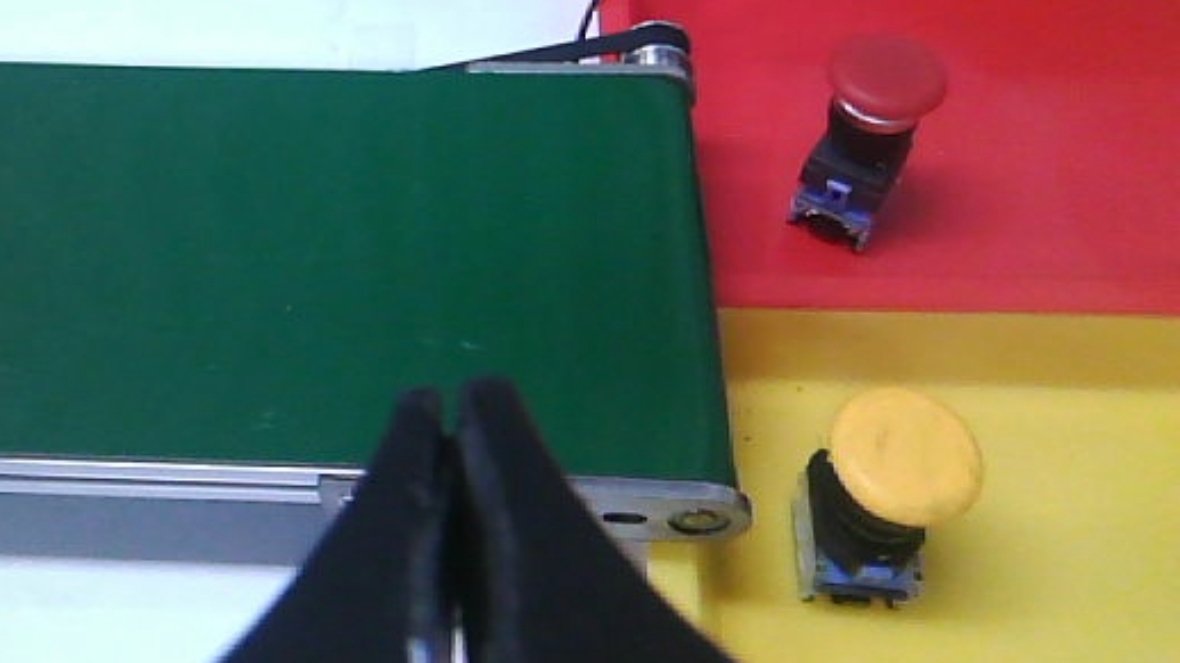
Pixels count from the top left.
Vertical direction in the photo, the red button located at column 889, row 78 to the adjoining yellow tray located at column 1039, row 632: down.
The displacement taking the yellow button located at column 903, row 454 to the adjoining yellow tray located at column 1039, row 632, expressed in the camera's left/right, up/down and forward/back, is 0.057 m to the right, 0.063 m down and 0.041 m forward.
